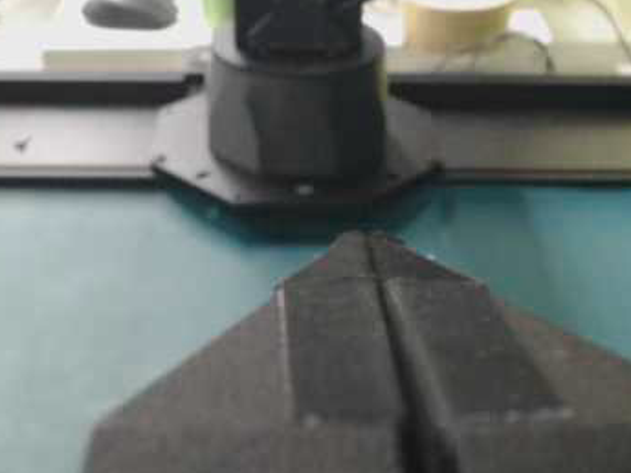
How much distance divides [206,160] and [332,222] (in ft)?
0.328

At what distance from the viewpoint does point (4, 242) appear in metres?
0.750

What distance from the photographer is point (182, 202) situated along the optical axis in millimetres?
798

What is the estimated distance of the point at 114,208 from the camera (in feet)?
2.599

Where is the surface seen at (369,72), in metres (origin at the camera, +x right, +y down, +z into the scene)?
(0.034, -0.103, 0.750)

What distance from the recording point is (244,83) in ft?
2.437

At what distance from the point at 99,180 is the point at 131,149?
0.062 m

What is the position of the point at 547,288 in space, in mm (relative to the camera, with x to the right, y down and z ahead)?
(137, 31, 708)

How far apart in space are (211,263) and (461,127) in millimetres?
262

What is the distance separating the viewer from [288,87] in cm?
73.2

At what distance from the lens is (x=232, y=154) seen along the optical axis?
2.565 ft

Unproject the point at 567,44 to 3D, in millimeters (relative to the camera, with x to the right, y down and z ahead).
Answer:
(227, -173, 1078)

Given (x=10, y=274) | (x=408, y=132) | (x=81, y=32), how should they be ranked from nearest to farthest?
(x=10, y=274), (x=408, y=132), (x=81, y=32)

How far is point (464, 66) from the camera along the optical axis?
1.036m

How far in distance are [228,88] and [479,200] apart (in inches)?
7.27

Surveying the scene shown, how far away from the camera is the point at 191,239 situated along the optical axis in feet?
2.487

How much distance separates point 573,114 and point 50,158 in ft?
1.307

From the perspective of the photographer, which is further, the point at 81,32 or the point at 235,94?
the point at 81,32

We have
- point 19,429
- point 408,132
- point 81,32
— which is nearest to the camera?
point 19,429

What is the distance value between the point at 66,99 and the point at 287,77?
276 mm

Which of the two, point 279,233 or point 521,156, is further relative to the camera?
point 521,156

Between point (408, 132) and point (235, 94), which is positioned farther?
point (408, 132)

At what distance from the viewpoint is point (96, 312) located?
68.4 centimetres
